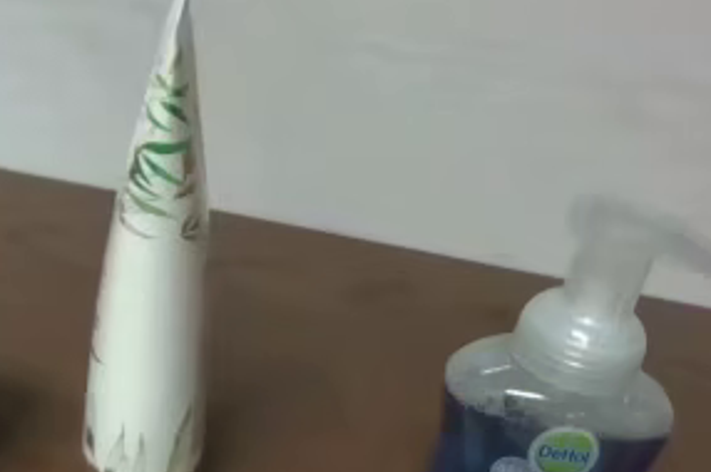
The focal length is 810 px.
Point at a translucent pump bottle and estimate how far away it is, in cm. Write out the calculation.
Location: (558, 411)
Opposite edges: (448, 361), (660, 448)
Apparent size = sqrt((660 - 448)**2 + (448 - 361)**2) = 229 px
Physical size ~ 7.6 cm
Distance = focal length * physical size / apparent size = 810 * 7.6 / 229 = 26.9 cm
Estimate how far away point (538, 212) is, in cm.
56.3
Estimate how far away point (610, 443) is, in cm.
26.8
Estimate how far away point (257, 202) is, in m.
0.605
